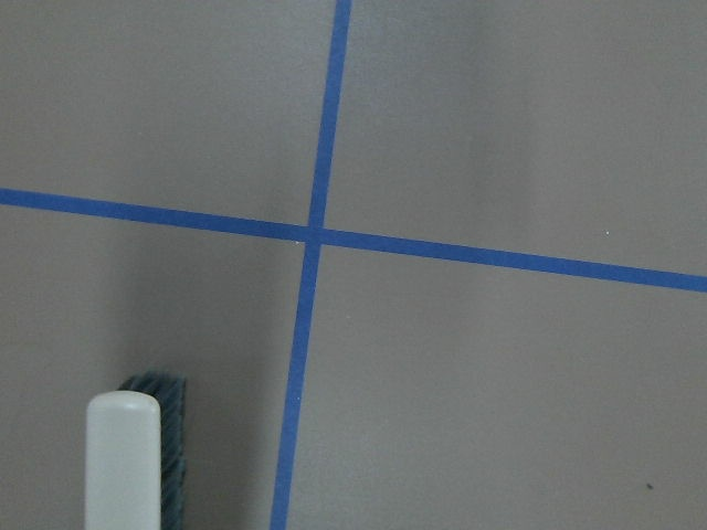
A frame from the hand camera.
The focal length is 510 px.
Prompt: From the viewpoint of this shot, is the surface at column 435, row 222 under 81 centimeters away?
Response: yep

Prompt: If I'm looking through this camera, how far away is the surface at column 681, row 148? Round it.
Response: It's roughly 33 centimeters from the lens.

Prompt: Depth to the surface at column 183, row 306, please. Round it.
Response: 32 centimeters.

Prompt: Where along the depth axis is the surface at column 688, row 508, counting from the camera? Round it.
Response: Somewhere near 33 centimeters.

